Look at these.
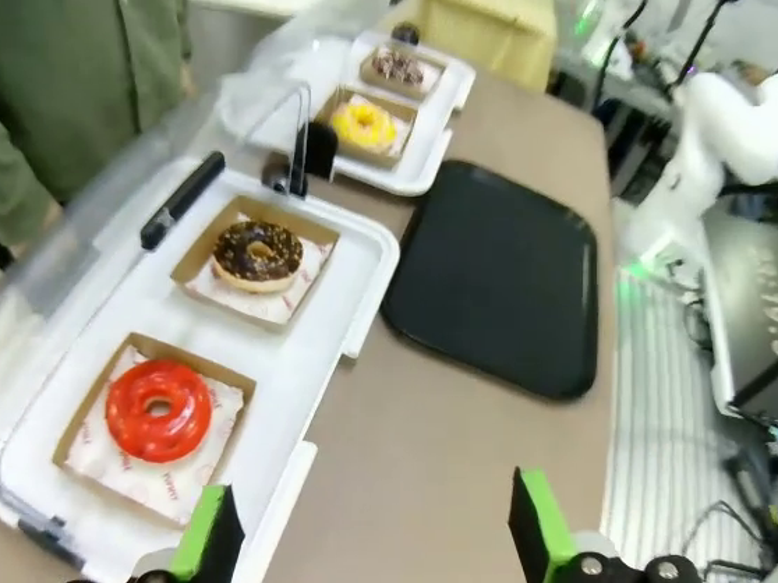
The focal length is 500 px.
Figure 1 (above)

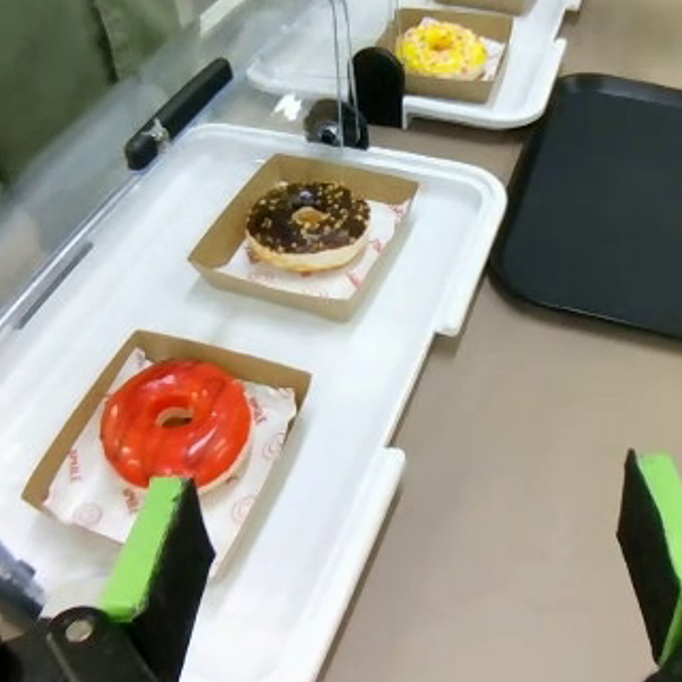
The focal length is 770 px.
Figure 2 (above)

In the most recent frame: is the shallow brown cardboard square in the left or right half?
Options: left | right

left

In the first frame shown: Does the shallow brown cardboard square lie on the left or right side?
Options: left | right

left

